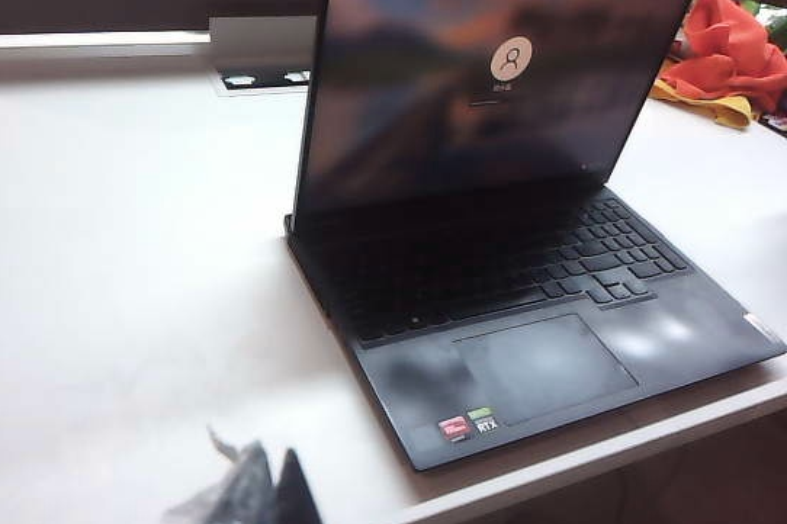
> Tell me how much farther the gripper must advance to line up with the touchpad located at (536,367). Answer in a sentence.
The forward distance from the fingertips along the gripper's pointing direction to the touchpad located at (536,367) is 12.2in.
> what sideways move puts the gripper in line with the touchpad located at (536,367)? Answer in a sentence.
The side offset from the fingertips to the touchpad located at (536,367) works out to 6.2in right.
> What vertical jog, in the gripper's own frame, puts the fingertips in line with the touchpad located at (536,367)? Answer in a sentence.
The up/down move of the end effector in its own frame that lines it up with the touchpad located at (536,367) is 10.3in down.
